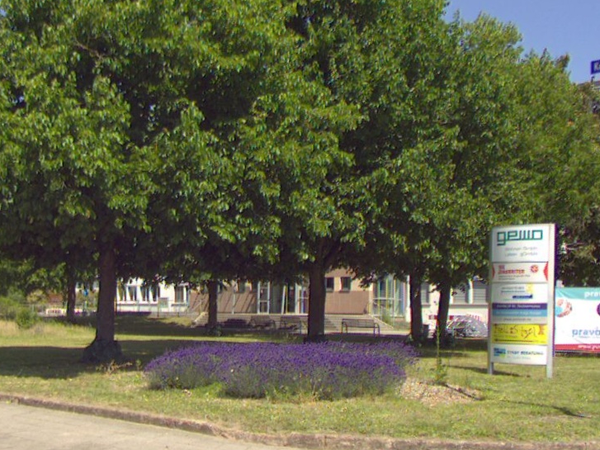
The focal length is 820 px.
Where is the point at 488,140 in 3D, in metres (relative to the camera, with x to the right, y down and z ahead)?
(4.83, -2.09, 23.73)

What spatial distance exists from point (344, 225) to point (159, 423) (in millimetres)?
10104

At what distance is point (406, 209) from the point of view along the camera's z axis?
19949 millimetres

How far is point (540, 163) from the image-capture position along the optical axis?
27.5 metres

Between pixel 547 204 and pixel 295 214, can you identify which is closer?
pixel 295 214

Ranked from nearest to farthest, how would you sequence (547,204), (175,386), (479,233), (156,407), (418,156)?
(156,407) → (175,386) → (418,156) → (479,233) → (547,204)

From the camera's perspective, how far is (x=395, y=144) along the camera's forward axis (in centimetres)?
2061

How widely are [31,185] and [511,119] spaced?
17.3 metres

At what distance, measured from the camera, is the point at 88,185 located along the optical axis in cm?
1322

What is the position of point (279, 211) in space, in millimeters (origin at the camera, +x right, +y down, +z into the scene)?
(-453, -242, 16465)

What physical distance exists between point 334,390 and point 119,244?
7.67 meters

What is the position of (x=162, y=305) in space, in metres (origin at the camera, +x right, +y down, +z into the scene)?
(-10.58, 5.86, 62.64)

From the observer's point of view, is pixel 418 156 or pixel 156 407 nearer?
pixel 156 407

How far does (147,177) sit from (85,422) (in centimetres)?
581

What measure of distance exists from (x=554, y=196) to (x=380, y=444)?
1956 centimetres

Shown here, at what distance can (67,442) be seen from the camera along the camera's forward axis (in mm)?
8454

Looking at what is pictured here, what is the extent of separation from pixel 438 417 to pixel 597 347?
54.3 feet

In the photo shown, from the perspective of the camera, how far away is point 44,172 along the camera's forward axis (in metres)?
12.2

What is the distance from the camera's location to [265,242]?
15.9 m

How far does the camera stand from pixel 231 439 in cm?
898

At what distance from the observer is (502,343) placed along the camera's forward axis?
17845mm

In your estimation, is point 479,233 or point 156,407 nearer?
point 156,407

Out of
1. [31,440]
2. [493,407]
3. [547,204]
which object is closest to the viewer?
[31,440]
